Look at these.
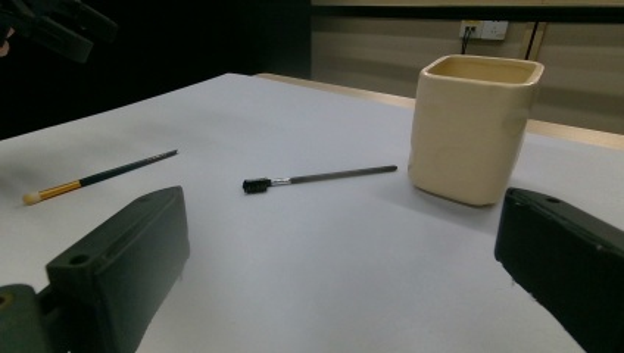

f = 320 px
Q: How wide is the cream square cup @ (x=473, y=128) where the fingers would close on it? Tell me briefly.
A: About 8.3 cm across.
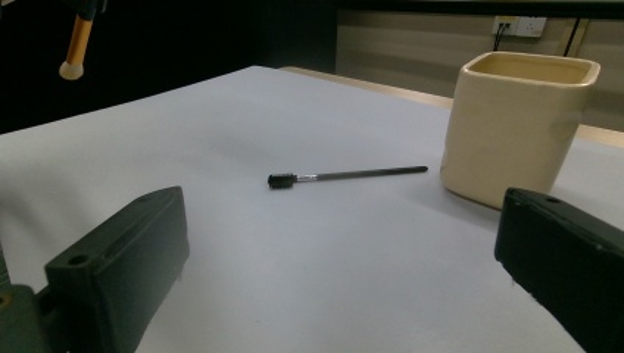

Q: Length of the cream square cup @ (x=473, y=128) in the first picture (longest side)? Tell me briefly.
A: around 13.1 cm
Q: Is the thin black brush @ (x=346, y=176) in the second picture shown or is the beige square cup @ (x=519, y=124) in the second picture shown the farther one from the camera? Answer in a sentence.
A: The thin black brush is deeper.
